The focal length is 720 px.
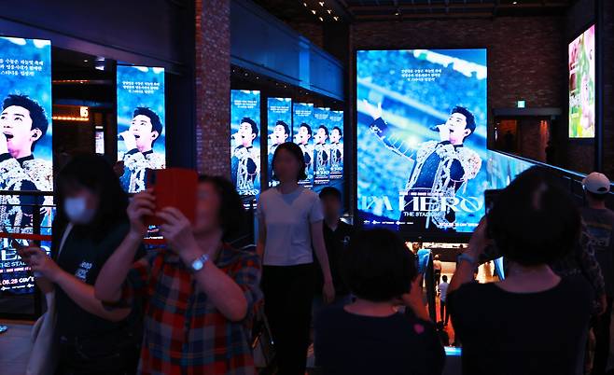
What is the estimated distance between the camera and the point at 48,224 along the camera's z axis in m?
8.24

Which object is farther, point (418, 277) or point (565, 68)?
point (565, 68)

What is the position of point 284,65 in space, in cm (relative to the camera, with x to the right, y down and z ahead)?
(-52, -275, 1622)

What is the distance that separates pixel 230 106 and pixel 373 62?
42.3ft

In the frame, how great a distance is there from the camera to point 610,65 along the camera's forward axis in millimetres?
16766

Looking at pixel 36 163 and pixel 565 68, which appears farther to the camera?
pixel 565 68

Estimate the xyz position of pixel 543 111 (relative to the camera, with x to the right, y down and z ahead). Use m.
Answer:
(8.22, -2.64, 25.00)

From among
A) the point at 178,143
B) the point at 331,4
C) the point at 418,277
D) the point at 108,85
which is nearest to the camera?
the point at 418,277

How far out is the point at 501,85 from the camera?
84.2 ft

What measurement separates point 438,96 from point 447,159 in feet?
7.42

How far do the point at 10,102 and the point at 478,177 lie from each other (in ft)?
60.0

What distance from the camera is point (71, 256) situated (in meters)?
2.30

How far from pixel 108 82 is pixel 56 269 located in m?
13.9

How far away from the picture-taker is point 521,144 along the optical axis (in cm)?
2738

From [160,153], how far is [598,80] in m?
11.7

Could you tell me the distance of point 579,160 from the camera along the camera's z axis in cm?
2153

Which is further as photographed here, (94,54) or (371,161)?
(371,161)

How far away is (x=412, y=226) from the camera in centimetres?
2352

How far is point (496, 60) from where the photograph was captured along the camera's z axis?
84.1 ft

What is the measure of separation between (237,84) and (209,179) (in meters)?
15.3

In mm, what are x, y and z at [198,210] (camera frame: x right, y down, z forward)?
(-311, 65, 2061)

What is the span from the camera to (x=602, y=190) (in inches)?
172

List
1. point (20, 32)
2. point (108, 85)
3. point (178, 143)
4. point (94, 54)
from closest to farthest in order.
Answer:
1. point (20, 32)
2. point (94, 54)
3. point (178, 143)
4. point (108, 85)
